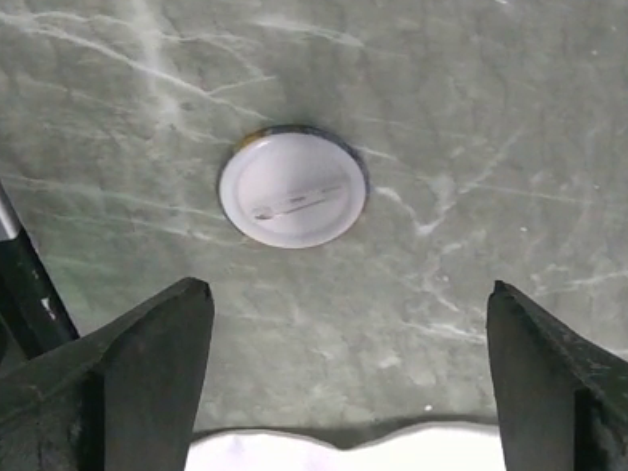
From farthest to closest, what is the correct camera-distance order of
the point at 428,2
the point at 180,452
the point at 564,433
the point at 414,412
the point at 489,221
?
the point at 414,412 > the point at 489,221 > the point at 428,2 > the point at 180,452 > the point at 564,433

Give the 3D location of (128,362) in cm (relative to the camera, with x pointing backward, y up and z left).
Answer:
(-10.3, -1.8, 2.6)

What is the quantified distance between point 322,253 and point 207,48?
0.076m

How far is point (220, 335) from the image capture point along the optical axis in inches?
9.57

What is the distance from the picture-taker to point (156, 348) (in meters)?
0.115

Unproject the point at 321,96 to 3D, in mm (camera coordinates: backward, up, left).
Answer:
(-182, 37, -2)

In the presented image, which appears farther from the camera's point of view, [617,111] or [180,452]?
[617,111]

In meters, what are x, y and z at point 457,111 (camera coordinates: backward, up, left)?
(-0.185, 0.034, -0.039)

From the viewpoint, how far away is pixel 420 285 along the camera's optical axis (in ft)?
0.752

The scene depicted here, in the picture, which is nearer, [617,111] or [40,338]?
[617,111]

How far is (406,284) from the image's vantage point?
0.228 metres

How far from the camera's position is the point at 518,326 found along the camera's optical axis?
0.114m

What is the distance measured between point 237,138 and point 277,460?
14.9cm

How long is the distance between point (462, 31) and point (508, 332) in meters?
0.084

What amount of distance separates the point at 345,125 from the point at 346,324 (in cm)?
8.1

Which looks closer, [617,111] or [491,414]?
[617,111]

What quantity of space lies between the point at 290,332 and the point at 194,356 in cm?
10.5

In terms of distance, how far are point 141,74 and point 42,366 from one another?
0.098 m

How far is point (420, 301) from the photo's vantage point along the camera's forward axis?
0.234m

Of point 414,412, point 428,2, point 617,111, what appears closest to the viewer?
point 428,2

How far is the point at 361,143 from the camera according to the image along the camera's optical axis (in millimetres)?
192

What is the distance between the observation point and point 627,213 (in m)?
0.210

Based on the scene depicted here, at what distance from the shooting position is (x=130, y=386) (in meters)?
0.104
